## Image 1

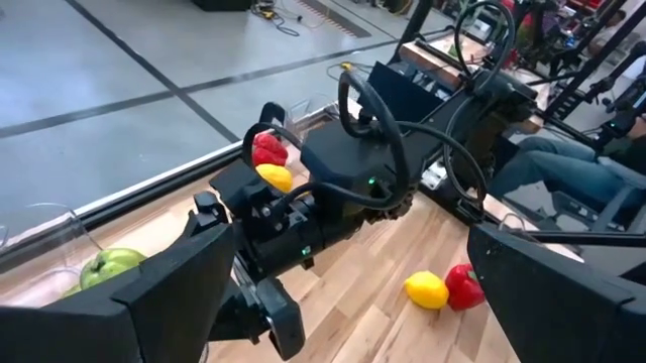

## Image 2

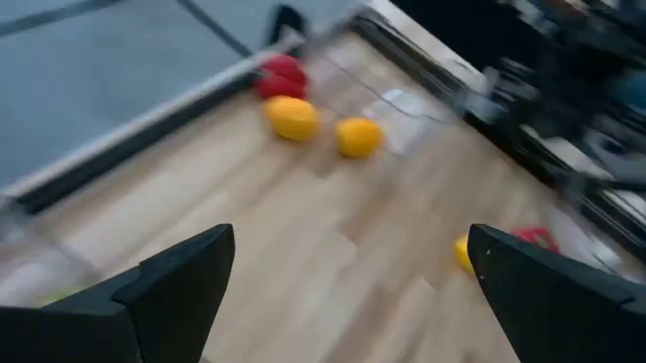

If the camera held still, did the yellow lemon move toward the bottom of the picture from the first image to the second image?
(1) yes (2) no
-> (2) no
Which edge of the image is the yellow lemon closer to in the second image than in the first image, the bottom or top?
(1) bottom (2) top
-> (2) top
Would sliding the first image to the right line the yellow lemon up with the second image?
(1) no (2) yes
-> (1) no
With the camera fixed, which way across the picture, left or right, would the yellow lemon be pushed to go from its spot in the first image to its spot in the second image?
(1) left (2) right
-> (1) left
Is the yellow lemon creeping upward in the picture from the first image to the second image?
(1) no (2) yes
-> (2) yes
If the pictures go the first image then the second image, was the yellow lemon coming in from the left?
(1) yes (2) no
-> (2) no
